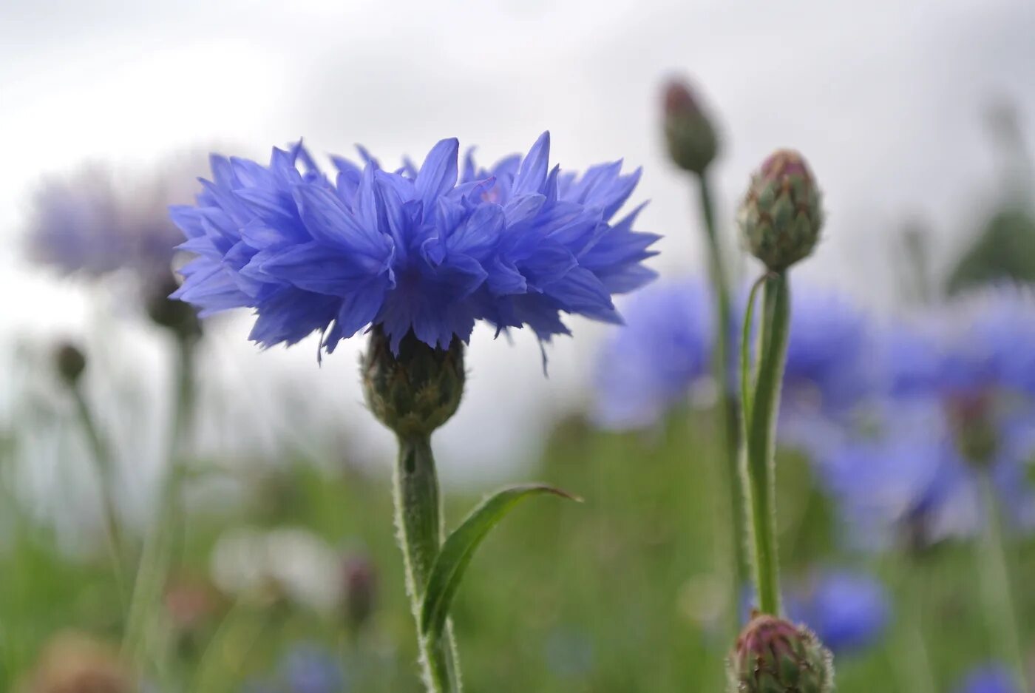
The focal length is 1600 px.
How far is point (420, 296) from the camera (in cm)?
16.4
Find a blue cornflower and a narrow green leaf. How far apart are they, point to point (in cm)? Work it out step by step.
Blue cornflower: at (408, 245), depth ≈ 16.2 cm
Narrow green leaf: at (466, 550), depth ≈ 15.3 cm
Offset in the image plane ≈ 3.0 cm
Depth offset = 16.2 − 15.3 = 0.9 cm
Total distance = √(offset in the image plane² + depth offset²) = √(3.0² + 0.9²) = 3.1 cm
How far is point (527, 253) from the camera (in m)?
0.160
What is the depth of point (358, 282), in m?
0.160
